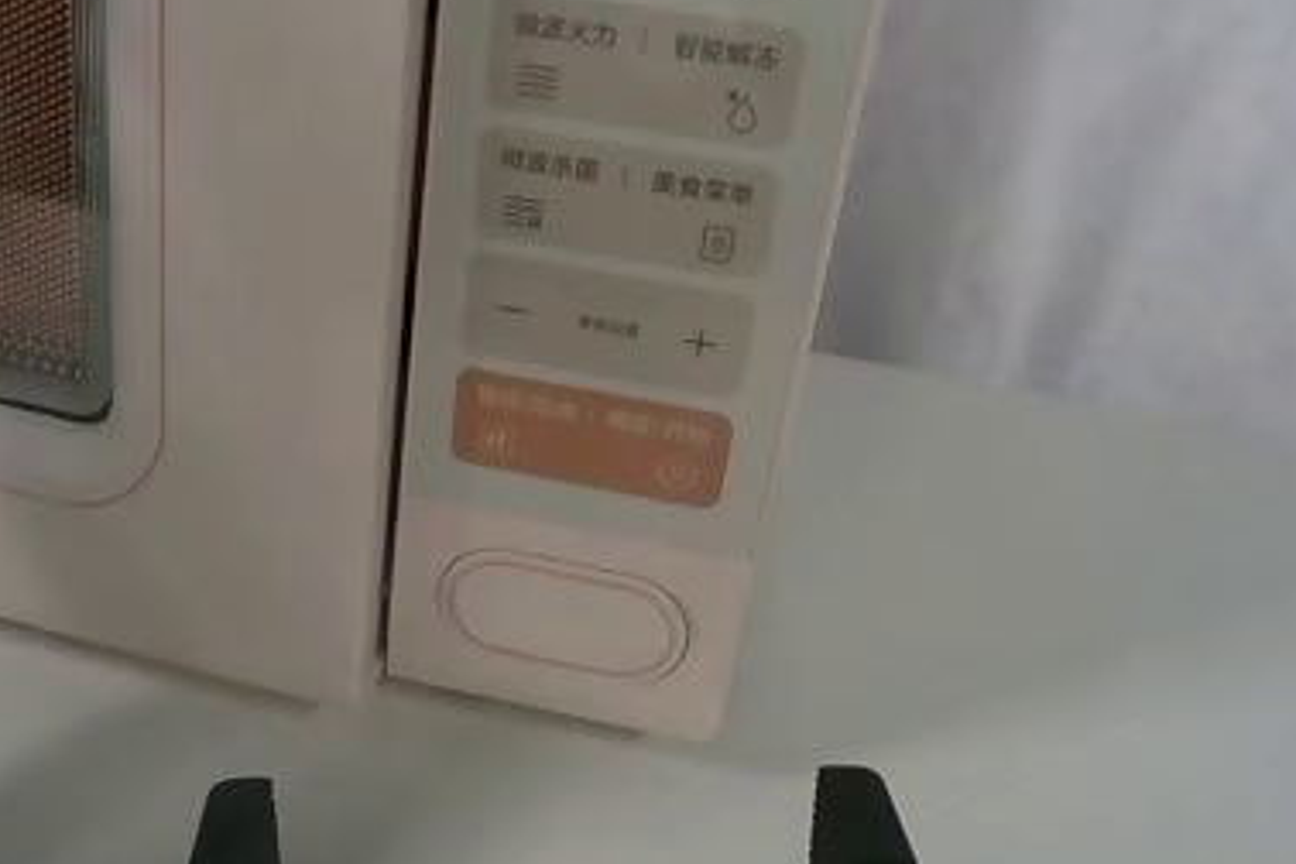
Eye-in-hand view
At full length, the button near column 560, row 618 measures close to 58 mm.
